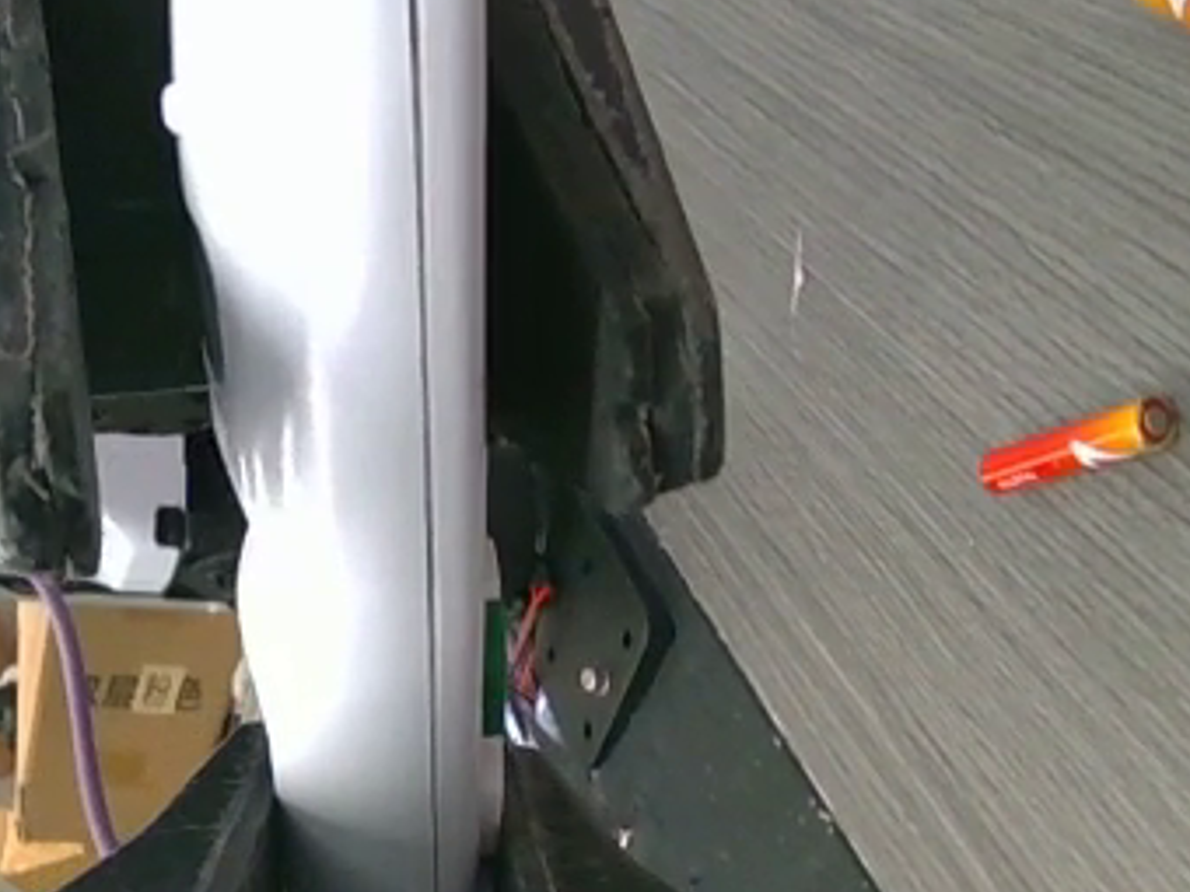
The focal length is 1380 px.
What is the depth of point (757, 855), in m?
0.381
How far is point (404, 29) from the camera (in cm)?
8.4
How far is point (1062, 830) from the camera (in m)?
0.280
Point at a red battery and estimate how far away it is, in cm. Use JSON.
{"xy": [1135, 428], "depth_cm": 25.7}
